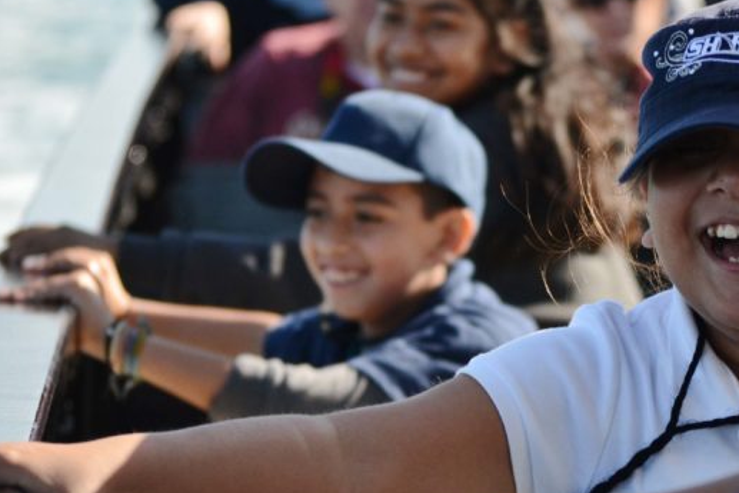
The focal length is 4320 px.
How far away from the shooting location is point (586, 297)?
5.74 m

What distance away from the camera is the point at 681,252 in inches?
143

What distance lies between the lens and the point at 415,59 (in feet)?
22.8

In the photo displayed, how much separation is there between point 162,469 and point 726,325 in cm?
61

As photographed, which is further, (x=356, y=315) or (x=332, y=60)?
(x=332, y=60)

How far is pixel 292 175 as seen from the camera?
5724 mm

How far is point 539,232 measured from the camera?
243 inches

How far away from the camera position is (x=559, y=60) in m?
6.97

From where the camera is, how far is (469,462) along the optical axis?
3279 millimetres

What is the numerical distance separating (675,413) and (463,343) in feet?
5.39

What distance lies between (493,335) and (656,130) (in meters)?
1.68

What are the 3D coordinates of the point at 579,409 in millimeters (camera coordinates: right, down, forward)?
(164, 127, 3360)

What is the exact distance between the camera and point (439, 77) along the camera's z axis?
22.8ft

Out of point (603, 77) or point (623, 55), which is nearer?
point (603, 77)

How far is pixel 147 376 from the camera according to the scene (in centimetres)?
523

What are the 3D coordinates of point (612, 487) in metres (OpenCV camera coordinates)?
(0.19, 0.19, 3.37)

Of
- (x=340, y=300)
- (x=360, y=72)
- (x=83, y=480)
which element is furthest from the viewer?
(x=360, y=72)

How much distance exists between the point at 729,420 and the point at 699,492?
2.94ft

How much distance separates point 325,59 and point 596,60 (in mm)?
1409

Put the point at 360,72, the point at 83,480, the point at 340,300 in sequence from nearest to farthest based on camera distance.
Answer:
the point at 83,480 < the point at 340,300 < the point at 360,72

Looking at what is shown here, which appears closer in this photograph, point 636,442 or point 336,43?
point 636,442

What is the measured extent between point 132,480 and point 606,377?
1.47 feet

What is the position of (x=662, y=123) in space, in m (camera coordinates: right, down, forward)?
(0.24, -0.10, 3.52)
